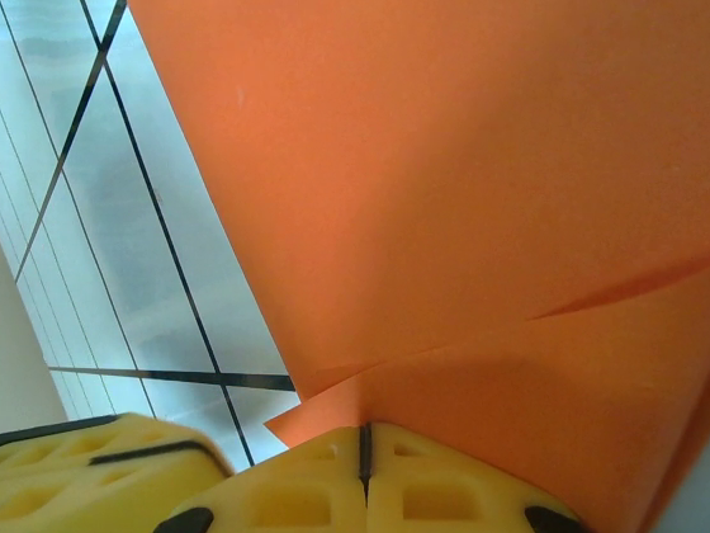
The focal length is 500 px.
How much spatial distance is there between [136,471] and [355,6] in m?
0.080

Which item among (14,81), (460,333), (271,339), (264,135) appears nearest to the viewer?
(460,333)

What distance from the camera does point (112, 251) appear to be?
0.200 metres

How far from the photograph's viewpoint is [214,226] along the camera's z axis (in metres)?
0.121

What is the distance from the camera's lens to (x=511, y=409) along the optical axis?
6.8cm

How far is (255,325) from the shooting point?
0.120 metres

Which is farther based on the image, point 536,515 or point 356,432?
point 356,432

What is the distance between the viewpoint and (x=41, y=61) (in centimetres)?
19.6

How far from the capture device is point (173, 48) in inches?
4.32

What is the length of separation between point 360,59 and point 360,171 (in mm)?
16

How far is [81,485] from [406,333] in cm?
6.0

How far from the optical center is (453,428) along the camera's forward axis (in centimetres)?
7.8

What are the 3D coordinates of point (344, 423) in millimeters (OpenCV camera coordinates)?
(-2, 31, 100)

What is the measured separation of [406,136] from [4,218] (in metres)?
0.501

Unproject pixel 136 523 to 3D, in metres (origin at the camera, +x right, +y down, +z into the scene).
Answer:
(-0.034, 0.040, 0.077)

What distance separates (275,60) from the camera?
3.30 inches

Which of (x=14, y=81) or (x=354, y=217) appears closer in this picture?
(x=354, y=217)

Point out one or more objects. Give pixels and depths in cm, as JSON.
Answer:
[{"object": "paper", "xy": [458, 175], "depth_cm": 6.3}]
